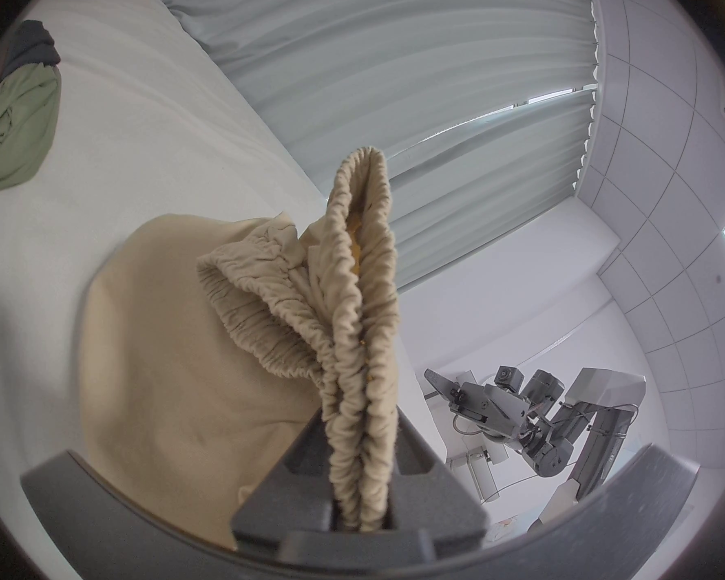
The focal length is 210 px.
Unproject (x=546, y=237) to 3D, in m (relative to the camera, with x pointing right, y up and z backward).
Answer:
(1.973, 0.552, -1.790)

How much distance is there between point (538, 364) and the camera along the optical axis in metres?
1.959

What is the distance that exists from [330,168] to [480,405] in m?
1.220

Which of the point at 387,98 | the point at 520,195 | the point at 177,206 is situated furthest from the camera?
the point at 520,195

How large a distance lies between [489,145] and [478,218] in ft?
2.244

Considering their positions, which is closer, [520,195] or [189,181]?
[189,181]

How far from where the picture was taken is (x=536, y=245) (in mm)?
1817

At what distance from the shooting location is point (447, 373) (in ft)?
7.447

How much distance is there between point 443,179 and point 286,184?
1.107 meters

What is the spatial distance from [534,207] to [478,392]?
2.414 m

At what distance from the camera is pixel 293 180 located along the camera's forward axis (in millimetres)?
714

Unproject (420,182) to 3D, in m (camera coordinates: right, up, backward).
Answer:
(0.376, 0.690, -1.250)

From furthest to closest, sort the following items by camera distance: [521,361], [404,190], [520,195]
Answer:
[521,361]
[520,195]
[404,190]

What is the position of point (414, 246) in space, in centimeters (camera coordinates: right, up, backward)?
(44.4, 37.1, -177.3)

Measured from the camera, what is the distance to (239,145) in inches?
16.08

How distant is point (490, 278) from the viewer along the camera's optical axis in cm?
192.6

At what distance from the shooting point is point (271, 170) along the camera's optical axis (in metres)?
0.544

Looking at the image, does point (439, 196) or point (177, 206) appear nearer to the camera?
point (177, 206)

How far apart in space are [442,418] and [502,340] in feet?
3.816

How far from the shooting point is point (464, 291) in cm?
199.2

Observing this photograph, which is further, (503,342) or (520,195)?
(503,342)

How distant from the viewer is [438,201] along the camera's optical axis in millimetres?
1435

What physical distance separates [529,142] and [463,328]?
1692 millimetres
